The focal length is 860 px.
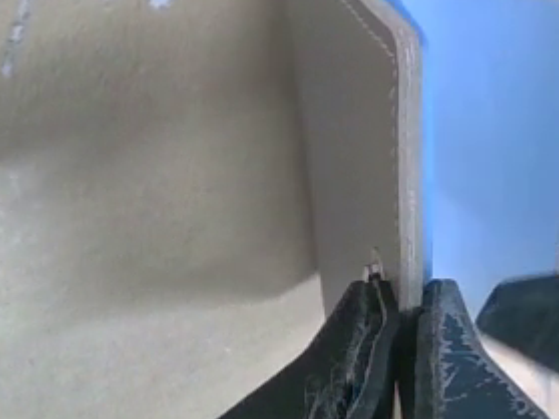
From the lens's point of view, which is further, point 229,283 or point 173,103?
point 229,283

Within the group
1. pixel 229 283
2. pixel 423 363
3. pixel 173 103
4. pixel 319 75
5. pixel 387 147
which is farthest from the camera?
pixel 229 283

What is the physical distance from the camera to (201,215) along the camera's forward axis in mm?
207

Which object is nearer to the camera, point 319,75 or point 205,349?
point 319,75

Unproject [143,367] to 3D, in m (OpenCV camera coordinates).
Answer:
(-0.030, 0.036, 0.210)

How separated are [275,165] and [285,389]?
0.12 metres

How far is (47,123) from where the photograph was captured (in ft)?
0.58

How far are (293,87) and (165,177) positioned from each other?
3.8 centimetres

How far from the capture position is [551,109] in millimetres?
181

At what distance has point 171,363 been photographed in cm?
21.6

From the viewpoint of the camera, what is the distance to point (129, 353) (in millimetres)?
207

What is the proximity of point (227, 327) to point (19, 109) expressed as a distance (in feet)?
0.25

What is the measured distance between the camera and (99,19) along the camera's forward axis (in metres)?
0.18

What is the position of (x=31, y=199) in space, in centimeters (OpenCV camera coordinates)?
(-4.7, -0.2, 18.1)

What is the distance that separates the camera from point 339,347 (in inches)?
4.26

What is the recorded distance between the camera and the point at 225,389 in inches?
8.99

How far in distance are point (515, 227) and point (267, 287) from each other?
2.79 inches

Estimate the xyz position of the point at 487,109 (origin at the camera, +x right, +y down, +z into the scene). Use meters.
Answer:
(0.043, -0.021, 0.175)

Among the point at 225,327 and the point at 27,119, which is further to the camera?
the point at 225,327

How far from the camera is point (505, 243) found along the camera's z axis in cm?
18.1

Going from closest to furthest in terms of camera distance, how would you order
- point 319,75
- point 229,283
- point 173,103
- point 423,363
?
point 423,363 → point 319,75 → point 173,103 → point 229,283

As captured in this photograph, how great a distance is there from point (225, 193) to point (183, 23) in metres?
0.04
